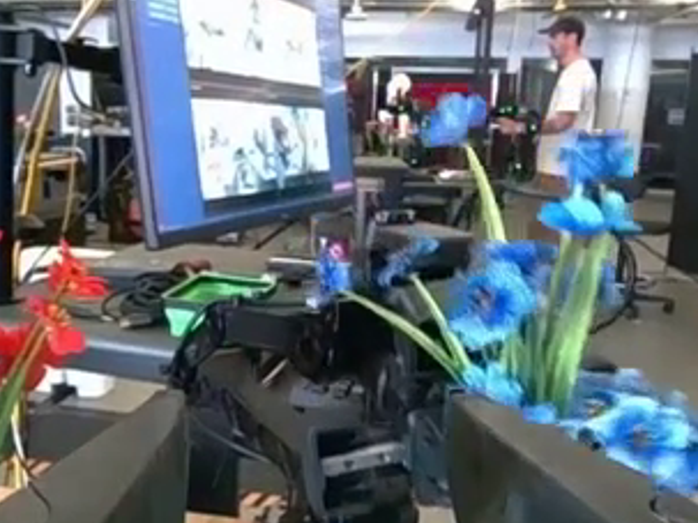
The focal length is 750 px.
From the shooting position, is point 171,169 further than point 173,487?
Yes

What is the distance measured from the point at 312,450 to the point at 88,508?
13.98 inches

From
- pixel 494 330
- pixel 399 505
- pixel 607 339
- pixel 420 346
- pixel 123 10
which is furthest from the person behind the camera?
pixel 607 339

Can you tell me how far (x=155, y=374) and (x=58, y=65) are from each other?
465 millimetres

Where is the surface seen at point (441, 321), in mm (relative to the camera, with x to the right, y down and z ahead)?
(48, 33, 413)

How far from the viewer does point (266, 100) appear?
1.107 metres

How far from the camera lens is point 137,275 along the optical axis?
41.80 inches

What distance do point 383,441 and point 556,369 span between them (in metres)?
0.124

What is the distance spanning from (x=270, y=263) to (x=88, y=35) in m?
0.445

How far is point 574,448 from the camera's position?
88mm

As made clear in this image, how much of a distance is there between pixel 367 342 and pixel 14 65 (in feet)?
2.228

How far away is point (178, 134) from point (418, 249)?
499 mm

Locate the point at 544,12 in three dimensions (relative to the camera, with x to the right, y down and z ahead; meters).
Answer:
(1.340, -1.732, 5.486)

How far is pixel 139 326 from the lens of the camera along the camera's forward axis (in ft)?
2.979

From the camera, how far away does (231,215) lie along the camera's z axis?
988 millimetres

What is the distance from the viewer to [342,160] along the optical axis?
1.389 m

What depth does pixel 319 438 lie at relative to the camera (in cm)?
42.3

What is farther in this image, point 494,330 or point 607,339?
point 607,339

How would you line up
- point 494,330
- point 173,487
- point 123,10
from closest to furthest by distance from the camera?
1. point 173,487
2. point 494,330
3. point 123,10

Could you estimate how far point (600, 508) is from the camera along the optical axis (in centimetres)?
7.2

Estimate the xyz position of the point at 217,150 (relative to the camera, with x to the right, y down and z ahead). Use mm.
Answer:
(-173, -144, 967)

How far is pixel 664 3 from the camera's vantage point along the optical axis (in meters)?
5.415
